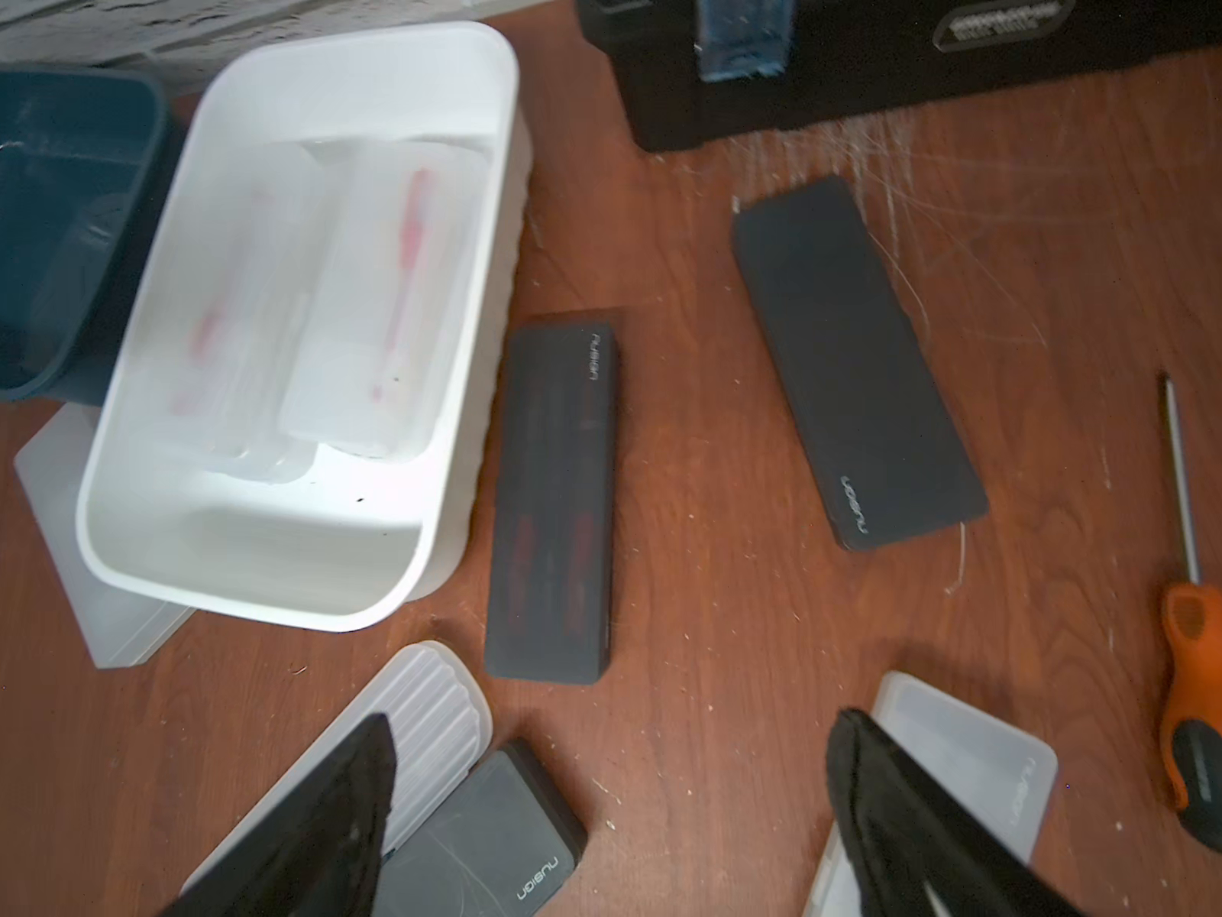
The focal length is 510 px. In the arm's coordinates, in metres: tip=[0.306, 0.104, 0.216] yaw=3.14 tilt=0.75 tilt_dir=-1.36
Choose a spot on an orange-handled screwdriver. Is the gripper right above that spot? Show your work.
Orange-handled screwdriver: at (1211, 716)
Where the gripper would land: (691, 646)
Offset right in the picture: about 0.218 m
Offset up in the picture: about -0.020 m
Picture right, in the arm's axes = (cos(yaw), sin(yaw)) = (cos(3.14), sin(3.14)) = (-1.000, 0.002)
Picture up, in the arm's axes = (-sin(yaw), cos(yaw)) = (-0.002, -1.000)
Move = offset right * picture right + offset up * picture up = 0.218 * (-1.000, 0.002) + (-0.020) * (-0.002, -1.000) = (-0.218, 0.020) m
Goal = tip + move = (0.306, 0.104) + (-0.218, 0.020) = (0.088, 0.124) m
Distance to move = sqrt((-0.218)^2 + 0.020^2) = 0.219 m
Lined up (within 0.02 m)? 0.219 >= 0.02, so no
